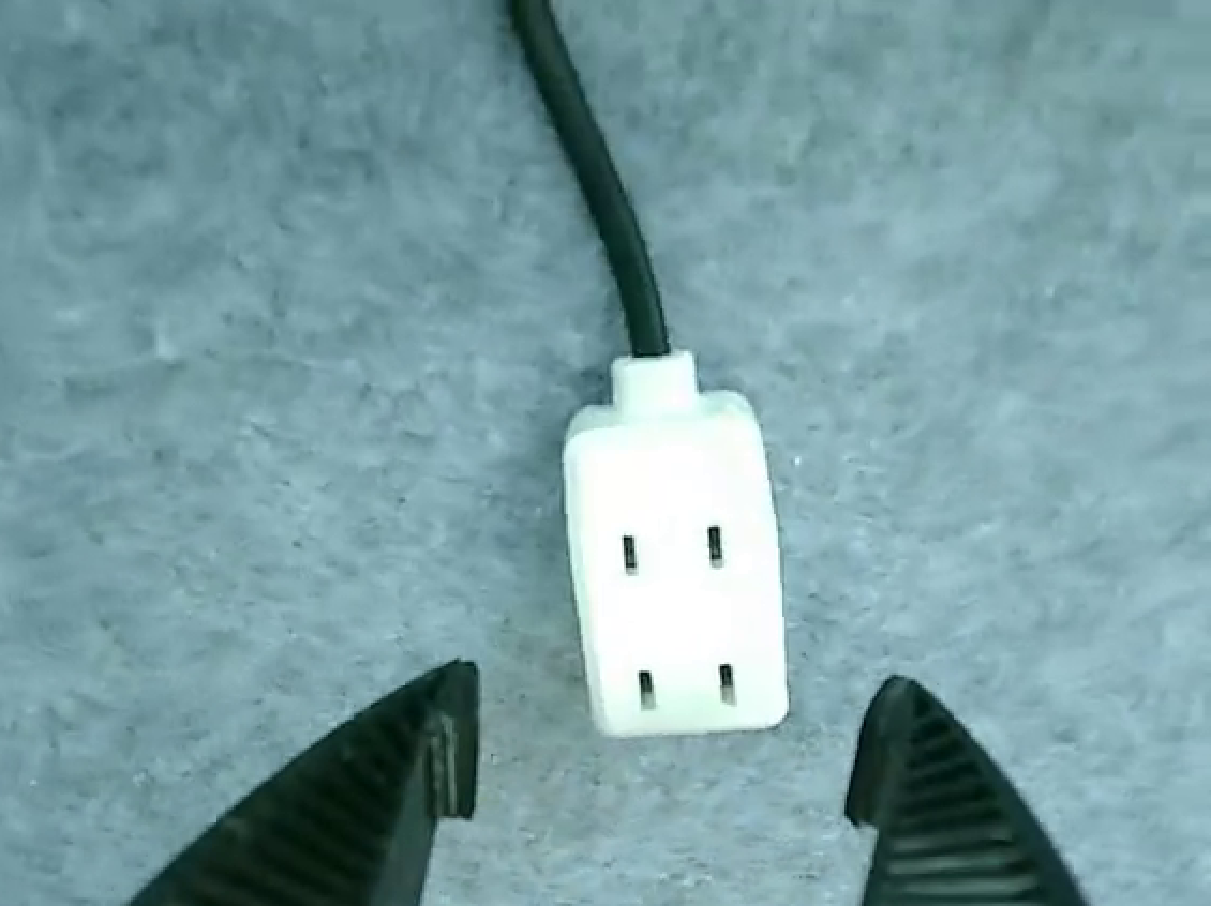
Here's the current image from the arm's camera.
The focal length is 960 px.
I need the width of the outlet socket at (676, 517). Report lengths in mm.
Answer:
30 mm
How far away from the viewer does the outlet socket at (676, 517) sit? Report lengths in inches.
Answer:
5.4 in
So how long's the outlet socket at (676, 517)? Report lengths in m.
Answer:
0.057 m
